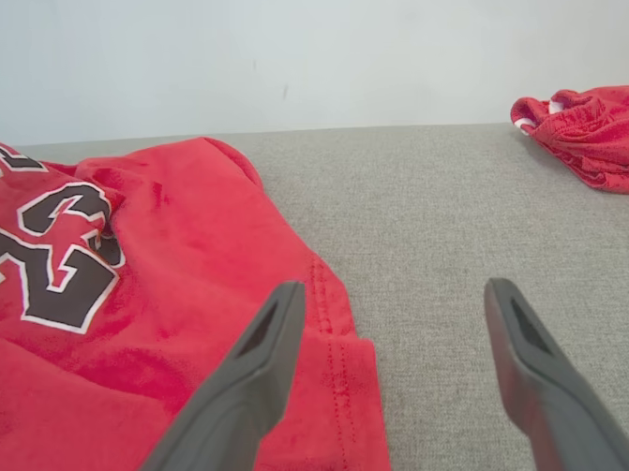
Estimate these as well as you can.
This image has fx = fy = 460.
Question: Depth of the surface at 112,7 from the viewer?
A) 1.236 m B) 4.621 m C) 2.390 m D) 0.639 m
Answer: D

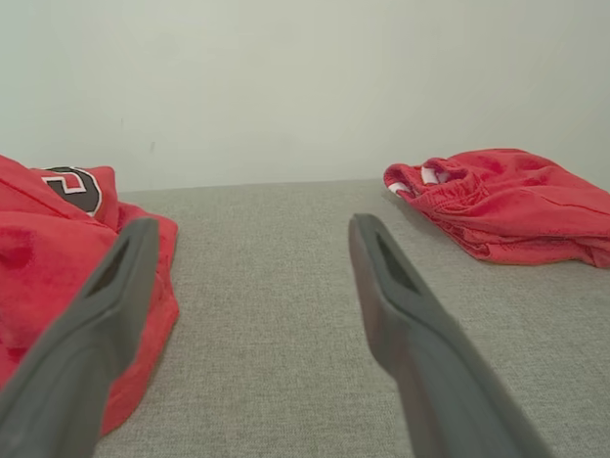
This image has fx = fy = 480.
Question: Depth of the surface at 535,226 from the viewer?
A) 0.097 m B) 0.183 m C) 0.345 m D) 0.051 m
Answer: C

